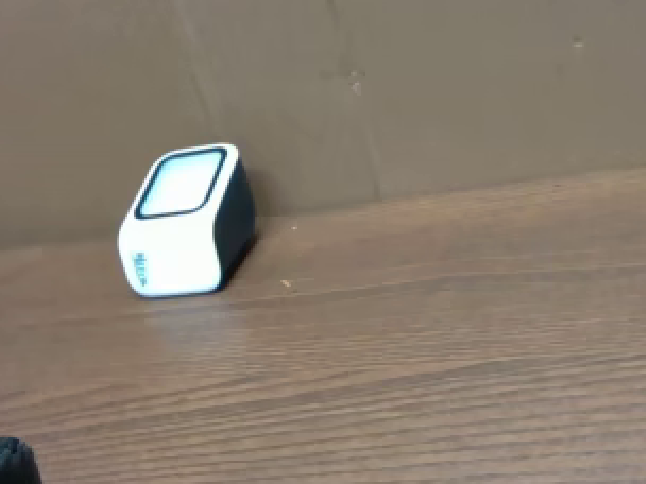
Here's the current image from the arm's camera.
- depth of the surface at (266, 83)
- 64.4 centimeters, roughly.
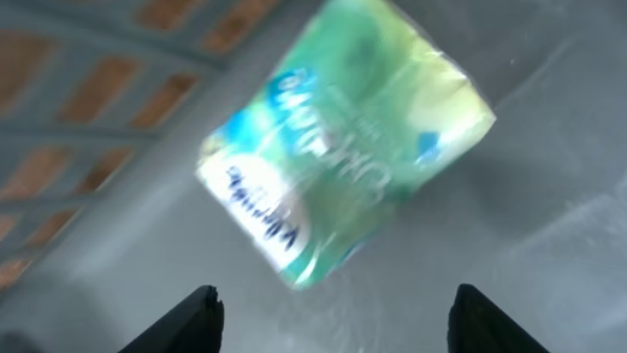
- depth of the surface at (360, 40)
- 9.9 centimeters, roughly.
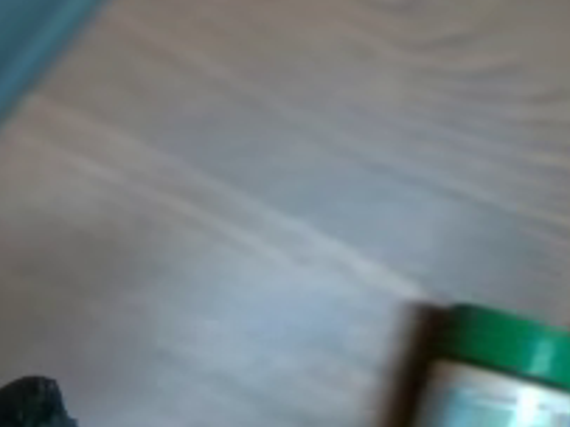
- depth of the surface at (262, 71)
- 42.4 centimeters, roughly.
